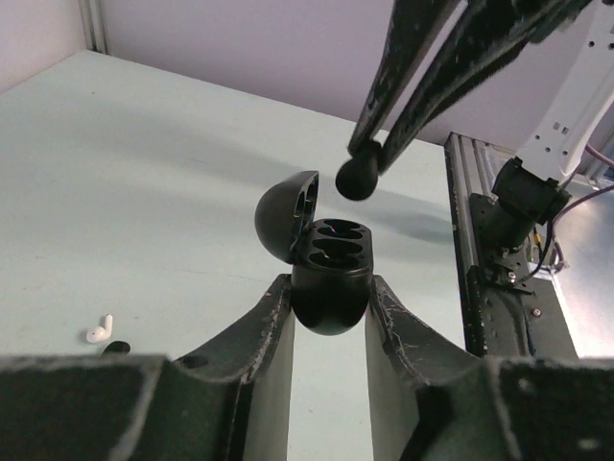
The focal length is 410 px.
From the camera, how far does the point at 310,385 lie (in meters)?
0.392

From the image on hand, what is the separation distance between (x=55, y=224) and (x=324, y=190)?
34.1cm

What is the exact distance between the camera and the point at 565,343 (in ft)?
1.549

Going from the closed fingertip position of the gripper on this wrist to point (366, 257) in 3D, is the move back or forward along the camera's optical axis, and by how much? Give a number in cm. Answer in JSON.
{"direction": "back", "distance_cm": 2.4}

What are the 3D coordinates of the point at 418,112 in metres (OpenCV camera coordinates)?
(0.039, -0.040, 0.139)

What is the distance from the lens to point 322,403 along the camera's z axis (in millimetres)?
380

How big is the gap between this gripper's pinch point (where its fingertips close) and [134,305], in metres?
0.333

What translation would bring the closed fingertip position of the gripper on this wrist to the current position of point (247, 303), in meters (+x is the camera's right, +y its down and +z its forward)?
(-0.073, 0.058, 0.300)

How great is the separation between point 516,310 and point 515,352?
0.213ft

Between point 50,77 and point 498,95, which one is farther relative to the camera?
point 498,95

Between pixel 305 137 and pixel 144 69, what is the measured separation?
340 mm

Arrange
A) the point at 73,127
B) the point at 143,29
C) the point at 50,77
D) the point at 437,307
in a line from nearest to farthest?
1. the point at 437,307
2. the point at 73,127
3. the point at 50,77
4. the point at 143,29

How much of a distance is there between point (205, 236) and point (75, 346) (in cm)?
17.9

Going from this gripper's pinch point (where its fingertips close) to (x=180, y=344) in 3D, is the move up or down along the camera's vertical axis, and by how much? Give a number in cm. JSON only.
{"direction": "down", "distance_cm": 8.9}

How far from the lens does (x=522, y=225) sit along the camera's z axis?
0.539m

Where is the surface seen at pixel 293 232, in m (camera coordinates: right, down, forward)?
(-0.004, 0.001, 0.122)

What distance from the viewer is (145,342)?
15.66 inches

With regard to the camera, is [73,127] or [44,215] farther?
[73,127]

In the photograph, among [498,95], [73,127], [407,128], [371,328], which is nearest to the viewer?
[371,328]

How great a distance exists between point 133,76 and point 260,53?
0.233m

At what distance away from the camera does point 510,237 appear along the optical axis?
0.554 m

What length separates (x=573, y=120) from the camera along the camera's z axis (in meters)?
0.416

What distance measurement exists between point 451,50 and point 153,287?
1.299 feet

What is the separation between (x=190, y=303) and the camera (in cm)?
43.6

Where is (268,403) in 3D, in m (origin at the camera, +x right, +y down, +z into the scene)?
(-0.007, 0.031, 0.074)

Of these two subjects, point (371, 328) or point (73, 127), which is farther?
point (73, 127)

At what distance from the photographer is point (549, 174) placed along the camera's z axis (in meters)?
0.465
